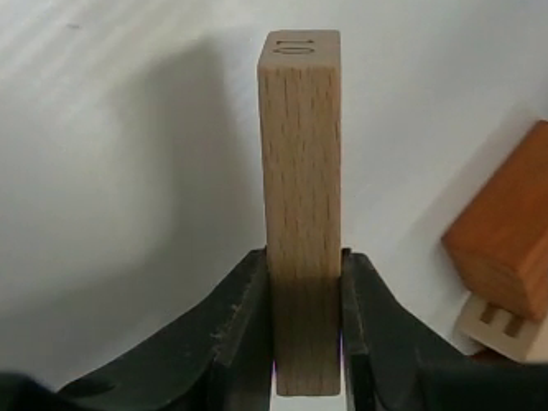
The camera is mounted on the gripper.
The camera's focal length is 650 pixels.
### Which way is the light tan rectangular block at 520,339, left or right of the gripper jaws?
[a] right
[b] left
[a] right

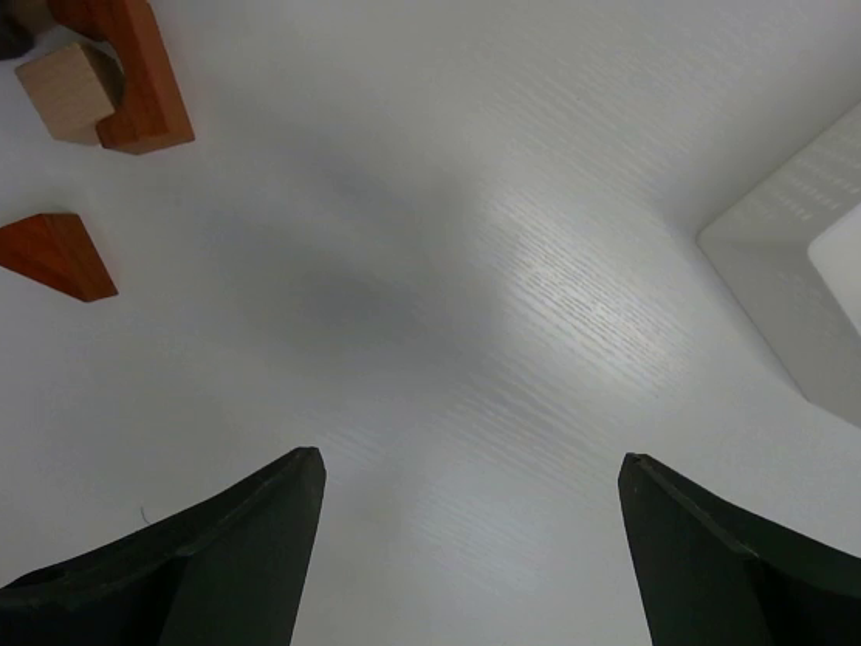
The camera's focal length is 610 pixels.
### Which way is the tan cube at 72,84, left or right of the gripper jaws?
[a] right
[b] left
[b] left

